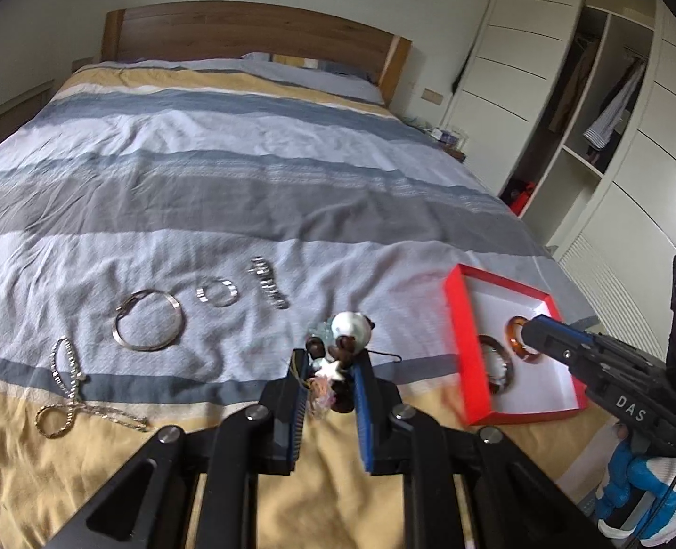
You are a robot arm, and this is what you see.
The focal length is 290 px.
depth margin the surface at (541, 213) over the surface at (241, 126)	28.9 in.
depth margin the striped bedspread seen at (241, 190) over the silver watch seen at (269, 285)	4.1 in.
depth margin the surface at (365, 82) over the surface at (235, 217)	38.1 in.
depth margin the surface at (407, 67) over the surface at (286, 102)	22.8 in.
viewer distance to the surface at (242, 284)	11.4 in.
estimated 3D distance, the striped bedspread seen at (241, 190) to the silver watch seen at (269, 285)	7.4 in.
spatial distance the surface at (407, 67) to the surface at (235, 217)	72.0 in.
